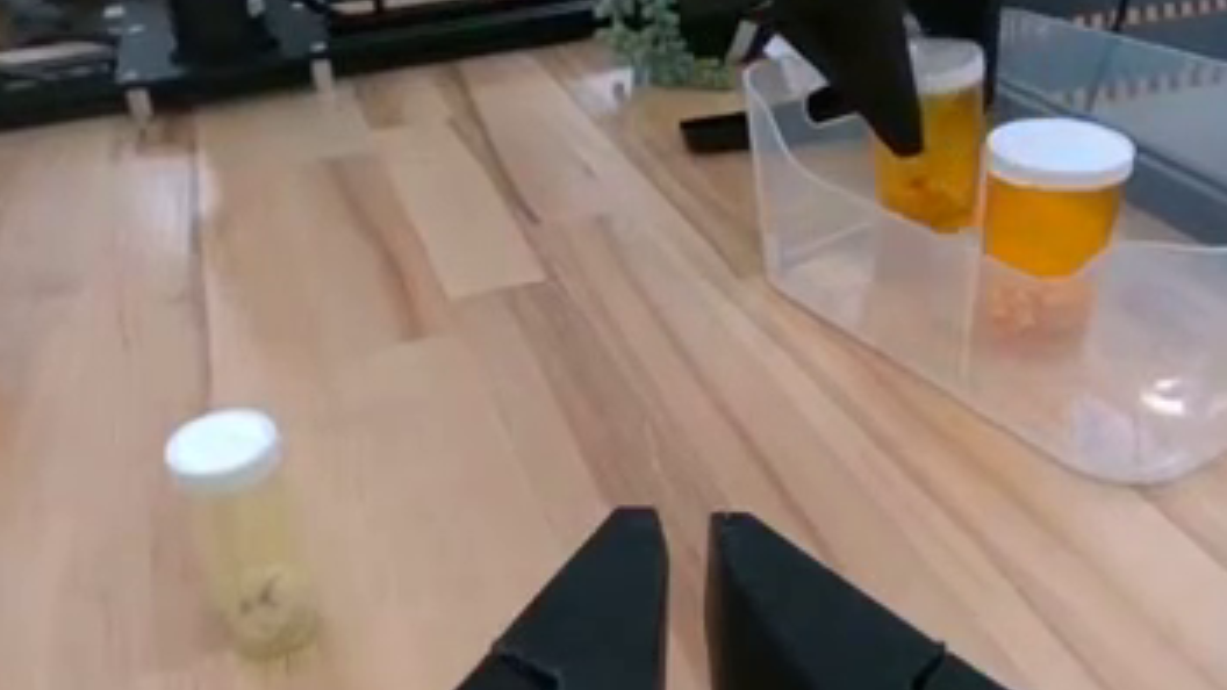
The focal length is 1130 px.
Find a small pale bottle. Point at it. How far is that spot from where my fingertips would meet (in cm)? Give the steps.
Where the fingertips would meet: at (697, 549), depth ≈ 10.9 cm
Small pale bottle: at (228, 451), depth ≈ 27.4 cm
Ahead = object depth - fingertip depth = 27.4 - 10.9 = 16.5 cm
Right of the fingertips ≈ -9.8 cm
Down from the fingertips ≈ 0.4 cm
Straight-line distance = sqrt(ahead^2 + right^2 + down^2) = sqrt(16.5^2 + (-9.8)^2 + 0.4^2) = 19.2 cm
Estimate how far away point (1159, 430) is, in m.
0.328
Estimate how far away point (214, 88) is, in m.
0.685
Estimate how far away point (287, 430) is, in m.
0.388
